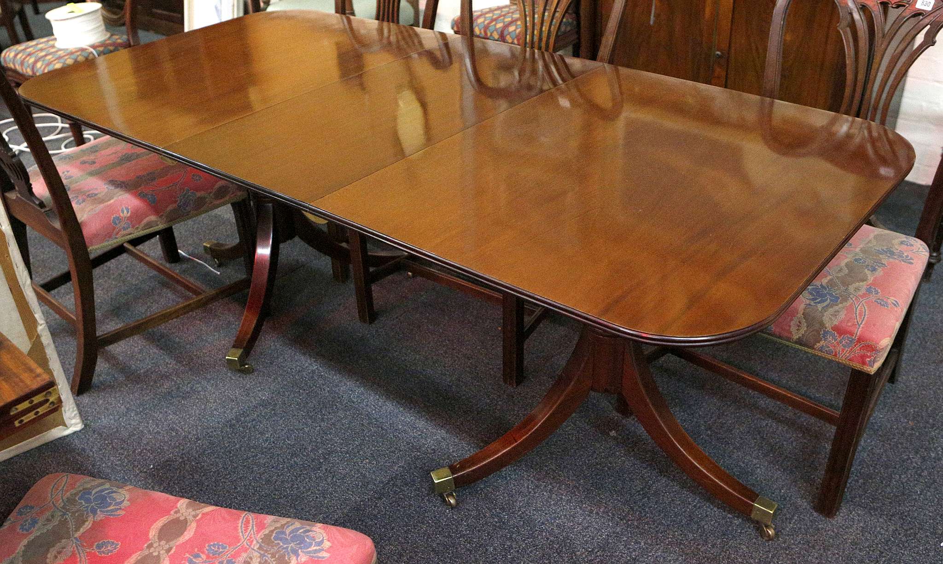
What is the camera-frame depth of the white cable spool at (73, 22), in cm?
318.4
